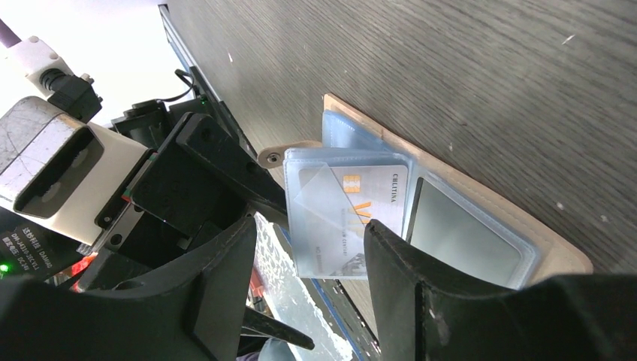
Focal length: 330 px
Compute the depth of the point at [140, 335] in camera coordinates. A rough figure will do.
The point at [140, 335] sits about 0.05 m away.

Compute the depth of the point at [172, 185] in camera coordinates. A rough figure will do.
The point at [172, 185] sits about 0.18 m away.

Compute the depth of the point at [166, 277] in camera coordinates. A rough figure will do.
The point at [166, 277] sits about 0.08 m away.

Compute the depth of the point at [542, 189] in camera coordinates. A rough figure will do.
The point at [542, 189] sits about 0.11 m away.

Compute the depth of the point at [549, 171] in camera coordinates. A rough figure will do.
The point at [549, 171] sits about 0.10 m away.

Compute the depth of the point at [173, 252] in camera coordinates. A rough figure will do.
The point at [173, 252] sits about 0.20 m away.

